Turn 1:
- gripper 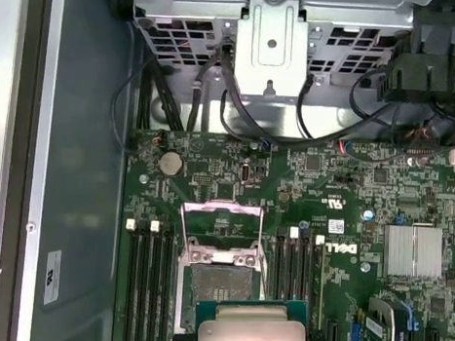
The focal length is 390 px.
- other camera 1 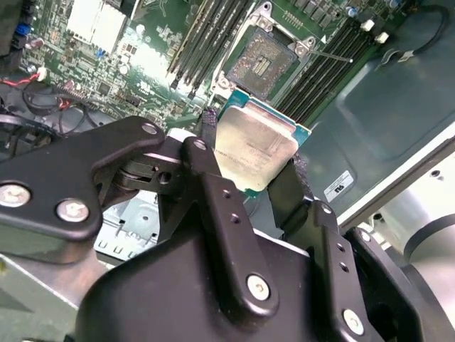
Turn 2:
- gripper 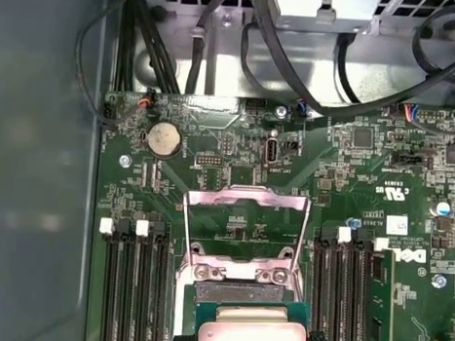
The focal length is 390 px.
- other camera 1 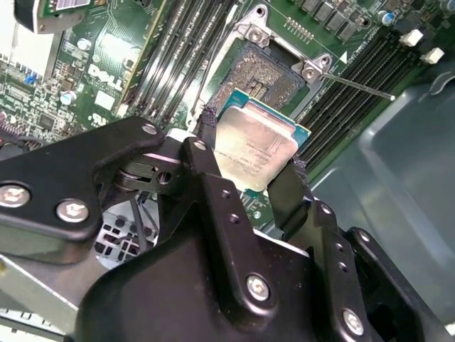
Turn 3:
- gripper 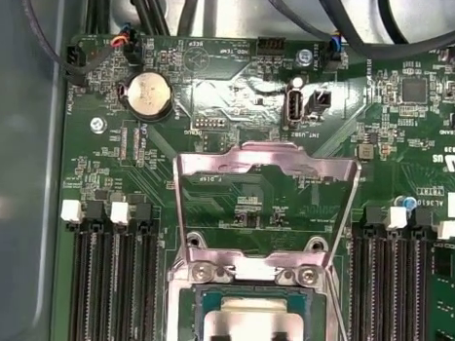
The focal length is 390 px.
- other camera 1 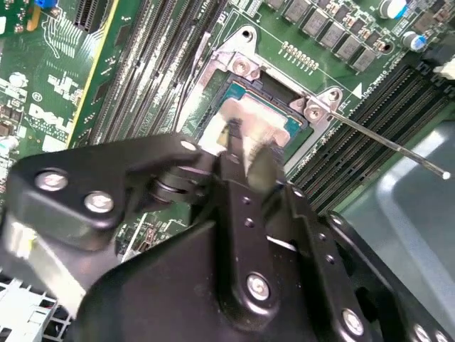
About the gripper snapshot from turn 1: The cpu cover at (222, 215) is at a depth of 33 cm.
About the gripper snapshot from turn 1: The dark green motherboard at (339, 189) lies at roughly 33 cm from the camera.
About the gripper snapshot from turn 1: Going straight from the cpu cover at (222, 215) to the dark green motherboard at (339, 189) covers 10 cm.
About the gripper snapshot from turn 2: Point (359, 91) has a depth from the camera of 26 cm.
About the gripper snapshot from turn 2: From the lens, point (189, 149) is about 24 cm away.
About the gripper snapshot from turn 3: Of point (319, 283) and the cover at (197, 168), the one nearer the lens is the cover at (197, 168).
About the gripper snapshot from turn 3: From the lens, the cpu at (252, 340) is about 16 cm away.
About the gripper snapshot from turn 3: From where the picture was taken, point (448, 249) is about 15 cm away.
